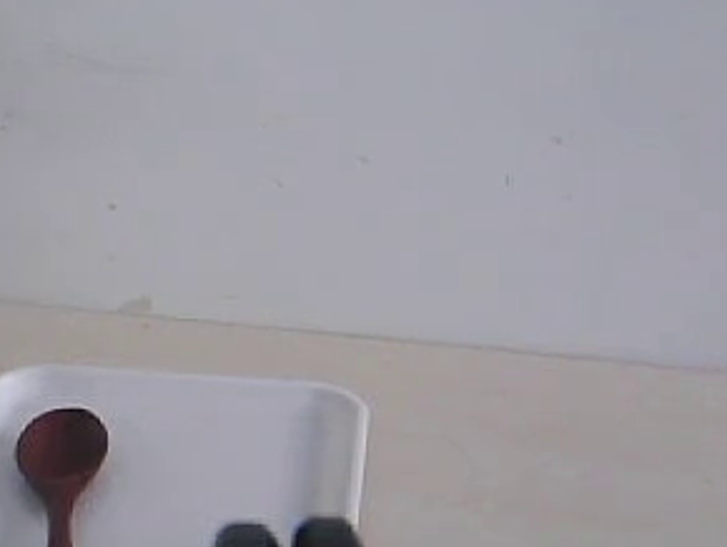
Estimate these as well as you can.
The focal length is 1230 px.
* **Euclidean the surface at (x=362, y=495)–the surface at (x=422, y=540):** 4.0 centimeters
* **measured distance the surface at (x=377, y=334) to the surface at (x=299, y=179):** 10.4 centimeters
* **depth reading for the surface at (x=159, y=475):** 56.1 centimeters
